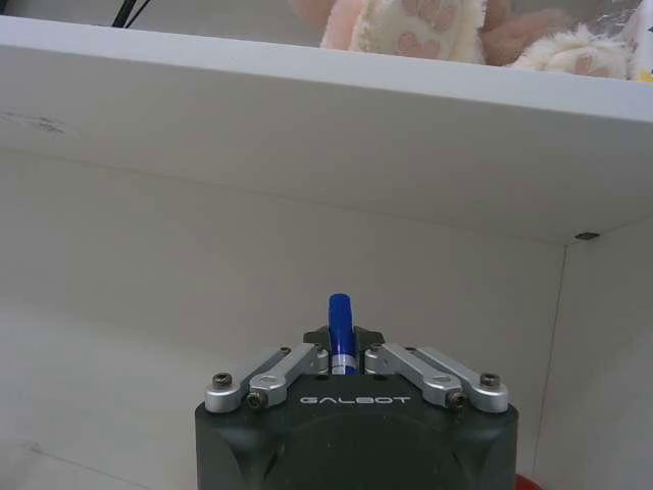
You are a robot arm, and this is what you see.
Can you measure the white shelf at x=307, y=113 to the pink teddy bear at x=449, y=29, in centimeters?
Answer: About 7.7 centimeters.
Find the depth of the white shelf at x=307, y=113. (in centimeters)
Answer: 20.6 centimeters, roughly.
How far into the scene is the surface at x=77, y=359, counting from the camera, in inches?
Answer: It's about 15.8 inches away.
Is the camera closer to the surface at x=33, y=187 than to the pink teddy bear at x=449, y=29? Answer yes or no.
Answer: No
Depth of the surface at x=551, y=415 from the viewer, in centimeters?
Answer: Maybe 31.3 centimeters.
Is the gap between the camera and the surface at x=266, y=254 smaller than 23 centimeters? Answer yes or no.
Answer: No
